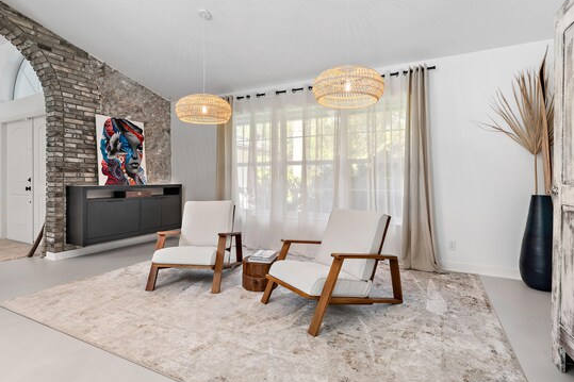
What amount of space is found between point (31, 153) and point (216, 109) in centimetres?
382

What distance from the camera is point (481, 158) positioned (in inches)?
139

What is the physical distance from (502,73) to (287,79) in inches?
102

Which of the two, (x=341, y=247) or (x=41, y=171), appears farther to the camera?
(x=41, y=171)

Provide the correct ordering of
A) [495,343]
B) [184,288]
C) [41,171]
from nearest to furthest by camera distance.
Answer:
[495,343]
[184,288]
[41,171]

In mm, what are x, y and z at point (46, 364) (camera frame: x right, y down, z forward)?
(-1399, 1005, 1842)

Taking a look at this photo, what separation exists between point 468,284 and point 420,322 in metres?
1.19

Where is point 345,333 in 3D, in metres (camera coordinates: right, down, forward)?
(0.41, 0.99, 2.24)

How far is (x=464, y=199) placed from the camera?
3.64 metres

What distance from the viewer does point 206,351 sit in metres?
2.00

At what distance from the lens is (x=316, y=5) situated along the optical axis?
3.00m

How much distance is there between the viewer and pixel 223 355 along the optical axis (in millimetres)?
1958

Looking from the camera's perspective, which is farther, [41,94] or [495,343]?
[41,94]

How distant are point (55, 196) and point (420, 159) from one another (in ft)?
15.3

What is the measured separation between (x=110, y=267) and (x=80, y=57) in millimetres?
2974

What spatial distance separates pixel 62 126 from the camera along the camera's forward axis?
409 centimetres

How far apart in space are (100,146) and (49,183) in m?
0.82

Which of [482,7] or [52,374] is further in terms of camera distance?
[482,7]

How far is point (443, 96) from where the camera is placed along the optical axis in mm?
3692

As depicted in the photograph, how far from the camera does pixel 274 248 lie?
4.72 meters

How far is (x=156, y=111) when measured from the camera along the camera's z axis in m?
5.47

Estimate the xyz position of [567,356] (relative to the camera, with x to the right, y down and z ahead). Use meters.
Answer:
(1.60, 0.95, 1.87)

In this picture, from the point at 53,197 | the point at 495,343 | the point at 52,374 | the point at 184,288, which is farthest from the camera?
the point at 53,197
